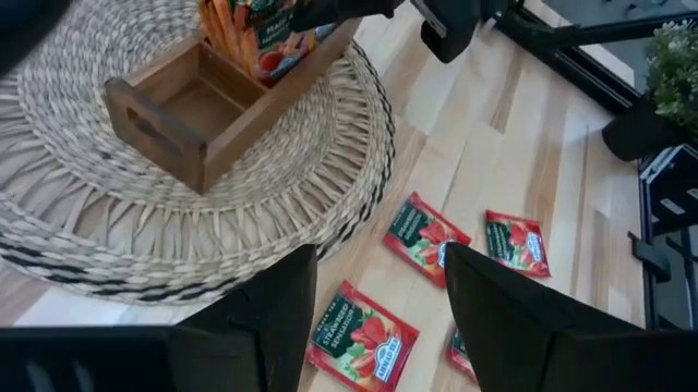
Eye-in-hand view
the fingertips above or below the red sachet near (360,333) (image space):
above
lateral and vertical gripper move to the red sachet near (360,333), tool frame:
left by 0.3 cm; down by 13.2 cm
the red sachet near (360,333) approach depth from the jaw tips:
12.0 cm
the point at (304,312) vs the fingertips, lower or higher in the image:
lower
